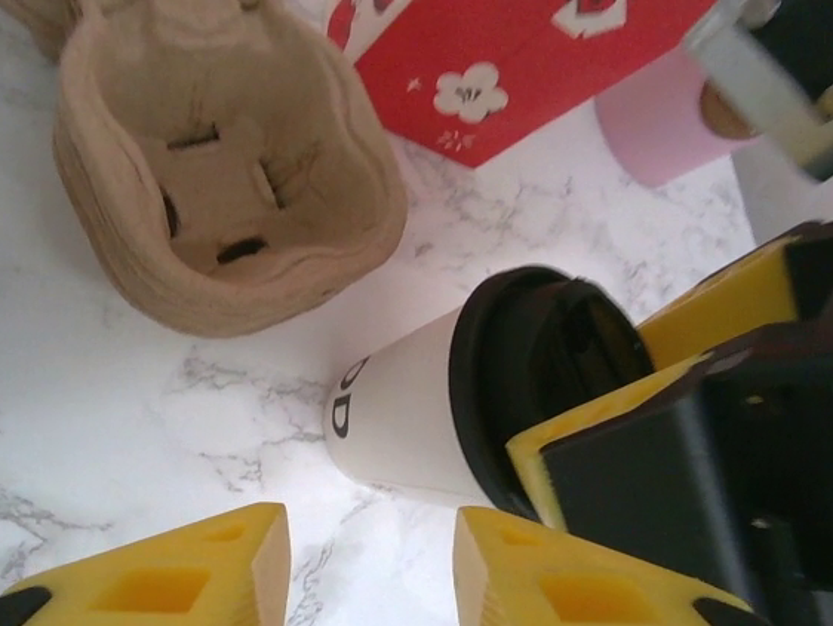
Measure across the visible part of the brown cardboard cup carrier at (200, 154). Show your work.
Actual size ≈ 10.9 cm
Edge pixels: (77, 210), (359, 82)
Apparent size = √((359 - 77)² + (210 - 82)²) = 310 px
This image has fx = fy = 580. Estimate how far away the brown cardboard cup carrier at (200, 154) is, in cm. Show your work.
Depth = focal length · actual size / apparent size = 580 · 10.9 / 310 = 20.4 cm
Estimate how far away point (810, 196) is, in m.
0.569
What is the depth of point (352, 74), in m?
0.214
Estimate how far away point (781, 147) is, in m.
0.109
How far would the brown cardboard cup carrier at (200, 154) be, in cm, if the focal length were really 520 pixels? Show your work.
Depth = focal length · actual size / apparent size = 520 · 10.9 / 310 = 18.3 cm
